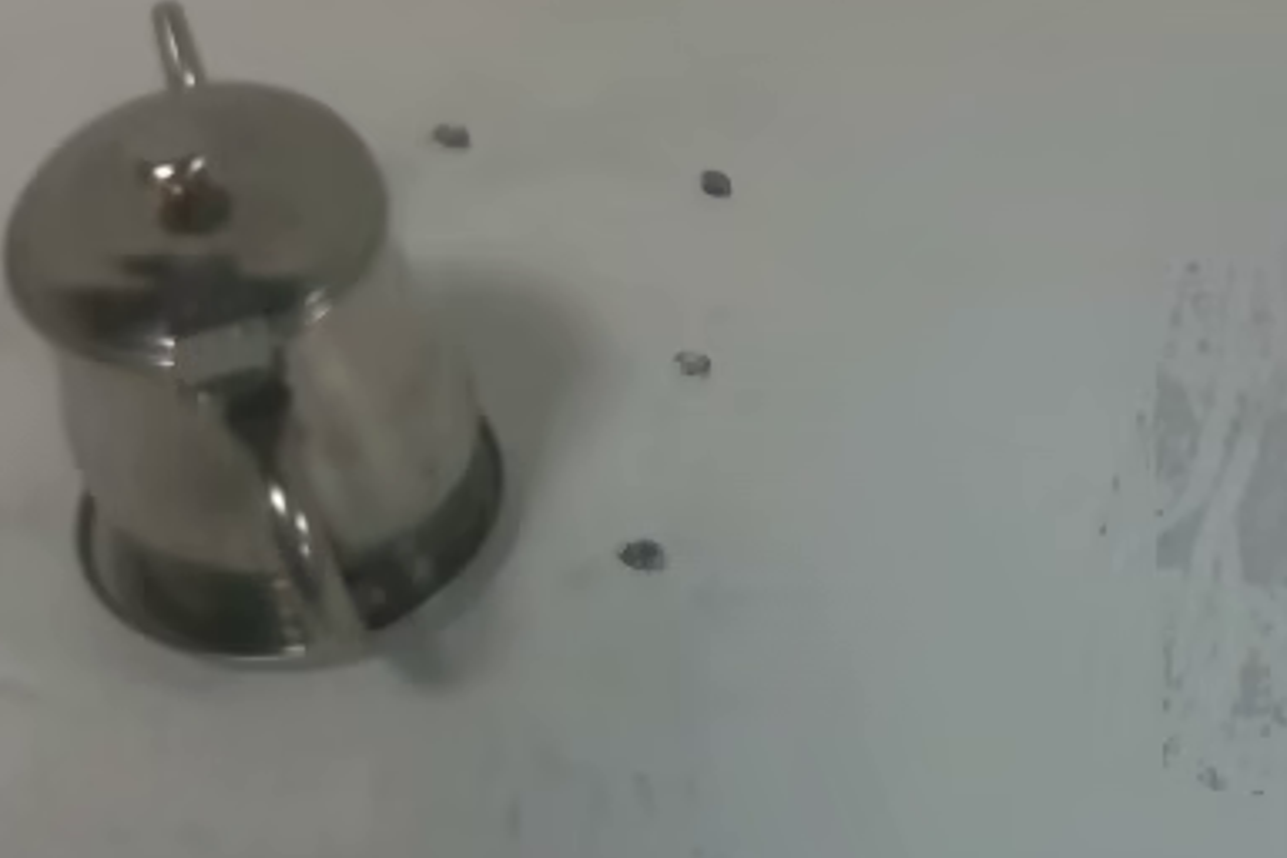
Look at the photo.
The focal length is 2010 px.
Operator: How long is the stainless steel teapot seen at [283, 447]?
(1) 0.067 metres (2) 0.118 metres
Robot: 2
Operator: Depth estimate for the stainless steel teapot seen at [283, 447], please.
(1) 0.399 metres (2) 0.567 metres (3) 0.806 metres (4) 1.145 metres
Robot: 1
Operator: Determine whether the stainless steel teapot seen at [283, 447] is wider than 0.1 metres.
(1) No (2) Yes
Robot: 1
